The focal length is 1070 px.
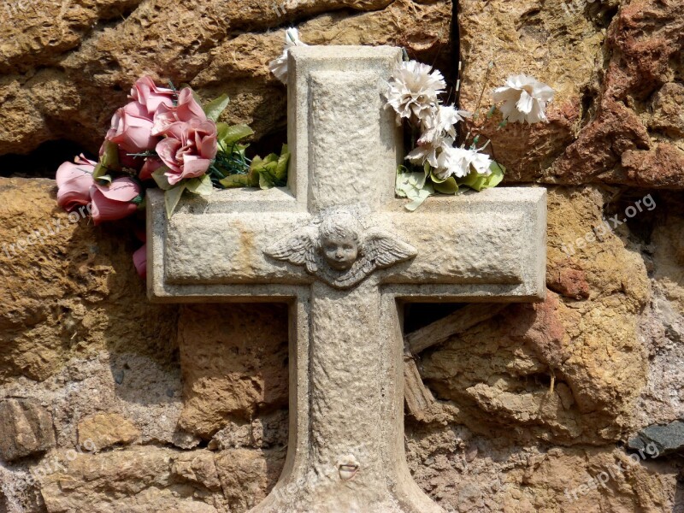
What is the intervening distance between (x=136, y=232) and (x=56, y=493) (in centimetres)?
74

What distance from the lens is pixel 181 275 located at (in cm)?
273

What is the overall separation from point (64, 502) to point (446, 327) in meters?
1.14

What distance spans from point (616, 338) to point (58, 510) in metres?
1.57

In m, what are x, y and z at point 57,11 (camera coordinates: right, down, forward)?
(-0.77, -0.66, 2.88)

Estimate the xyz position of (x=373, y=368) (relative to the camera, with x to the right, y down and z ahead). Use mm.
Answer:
(79, 283, 2713)

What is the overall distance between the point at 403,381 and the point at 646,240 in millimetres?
788

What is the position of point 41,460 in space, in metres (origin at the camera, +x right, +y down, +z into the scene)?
(-0.84, 0.57, 2.98)

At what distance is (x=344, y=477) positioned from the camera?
269cm

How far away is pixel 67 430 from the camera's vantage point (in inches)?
117

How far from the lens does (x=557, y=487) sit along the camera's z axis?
288 centimetres

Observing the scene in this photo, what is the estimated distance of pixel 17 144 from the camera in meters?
3.02

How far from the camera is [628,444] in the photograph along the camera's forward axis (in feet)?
9.39

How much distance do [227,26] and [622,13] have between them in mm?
1049

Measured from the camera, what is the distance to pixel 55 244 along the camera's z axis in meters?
2.91

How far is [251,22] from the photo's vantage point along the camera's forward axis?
2928mm

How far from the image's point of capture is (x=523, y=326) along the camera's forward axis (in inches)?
111

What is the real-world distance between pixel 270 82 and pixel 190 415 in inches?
37.0
